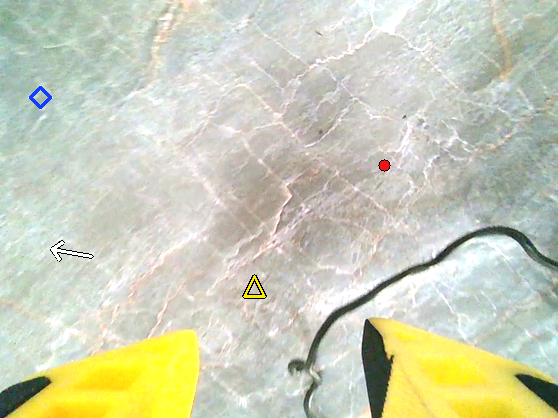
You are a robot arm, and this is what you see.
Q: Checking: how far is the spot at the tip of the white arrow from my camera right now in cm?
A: About 13.8 centimetres
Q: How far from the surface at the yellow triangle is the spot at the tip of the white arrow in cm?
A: About 8.3 centimetres
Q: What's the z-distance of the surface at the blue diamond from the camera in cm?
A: About 12.0 centimetres
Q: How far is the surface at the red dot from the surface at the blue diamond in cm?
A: About 12.3 centimetres
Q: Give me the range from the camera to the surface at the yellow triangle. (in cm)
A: About 13.4 centimetres
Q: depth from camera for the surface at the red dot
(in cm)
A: About 11.6 centimetres
